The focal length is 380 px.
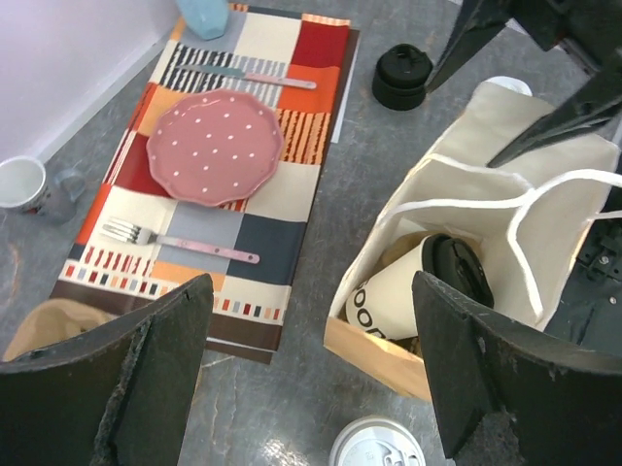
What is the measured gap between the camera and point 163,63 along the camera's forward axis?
62.3cm

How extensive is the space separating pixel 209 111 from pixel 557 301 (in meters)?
0.52

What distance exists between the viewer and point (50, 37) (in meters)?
0.51

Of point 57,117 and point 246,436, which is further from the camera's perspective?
point 57,117

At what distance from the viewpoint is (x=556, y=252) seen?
269 mm

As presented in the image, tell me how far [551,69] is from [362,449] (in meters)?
0.66

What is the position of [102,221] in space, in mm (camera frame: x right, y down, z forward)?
(-296, -17, 524)

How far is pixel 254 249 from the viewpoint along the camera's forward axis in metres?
0.52

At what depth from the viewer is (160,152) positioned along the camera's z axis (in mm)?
555

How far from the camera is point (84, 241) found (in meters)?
0.51

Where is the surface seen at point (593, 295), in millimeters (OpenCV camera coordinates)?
(368, 82, 501)

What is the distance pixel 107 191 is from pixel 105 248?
0.274ft

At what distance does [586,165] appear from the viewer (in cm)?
28.8

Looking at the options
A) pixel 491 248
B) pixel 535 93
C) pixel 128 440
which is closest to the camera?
pixel 128 440

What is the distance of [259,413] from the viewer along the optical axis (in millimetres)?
452

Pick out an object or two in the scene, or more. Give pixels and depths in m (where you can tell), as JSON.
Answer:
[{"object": "bag", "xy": [457, 184]}, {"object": "fork", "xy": [180, 243], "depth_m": 0.513}]

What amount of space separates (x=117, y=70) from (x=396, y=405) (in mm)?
659

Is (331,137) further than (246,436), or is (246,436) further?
(331,137)
